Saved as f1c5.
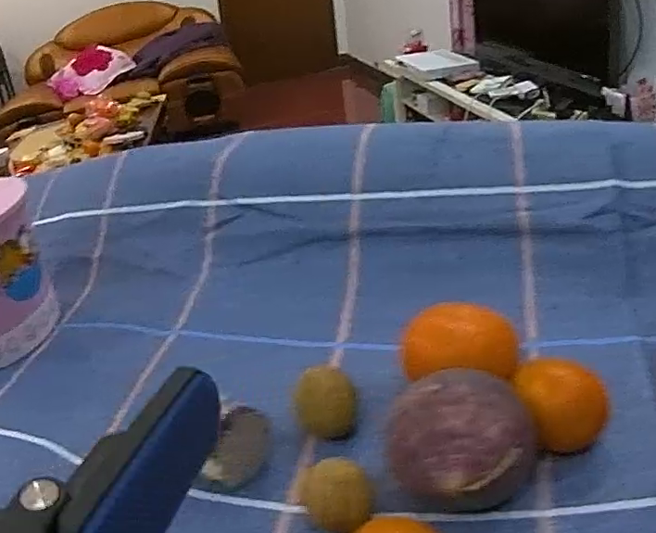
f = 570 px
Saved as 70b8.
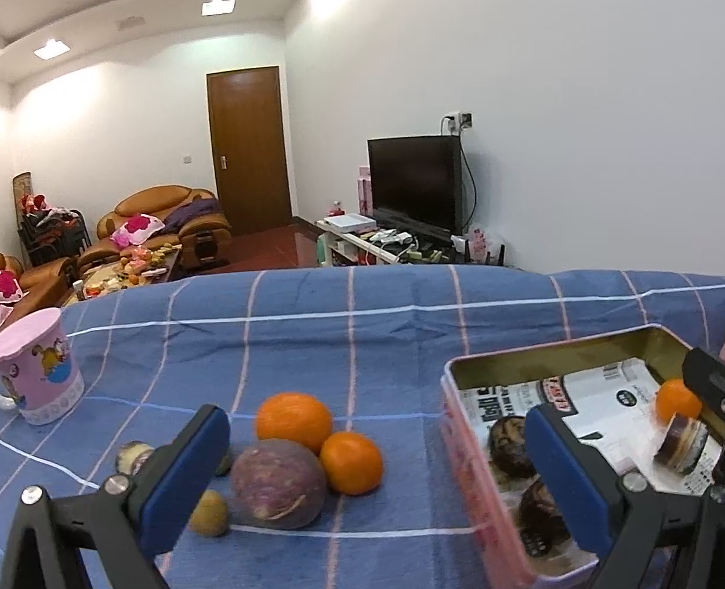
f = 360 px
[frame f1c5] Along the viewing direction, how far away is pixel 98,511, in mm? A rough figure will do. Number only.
73

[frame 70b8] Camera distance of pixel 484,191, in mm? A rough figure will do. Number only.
1481

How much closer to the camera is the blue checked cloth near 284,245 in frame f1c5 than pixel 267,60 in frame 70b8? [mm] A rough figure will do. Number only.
3259

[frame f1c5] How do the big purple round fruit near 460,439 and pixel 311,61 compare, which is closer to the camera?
big purple round fruit near 460,439

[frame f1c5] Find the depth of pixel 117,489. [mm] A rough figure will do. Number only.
78

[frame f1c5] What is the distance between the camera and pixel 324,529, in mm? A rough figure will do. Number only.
178

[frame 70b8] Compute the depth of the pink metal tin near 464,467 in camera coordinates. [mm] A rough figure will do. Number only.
161

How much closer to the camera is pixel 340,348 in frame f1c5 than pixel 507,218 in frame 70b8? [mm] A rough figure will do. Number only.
1123

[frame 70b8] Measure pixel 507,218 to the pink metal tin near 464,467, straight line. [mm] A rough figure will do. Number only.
1413

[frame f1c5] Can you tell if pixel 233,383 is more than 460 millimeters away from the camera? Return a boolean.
false

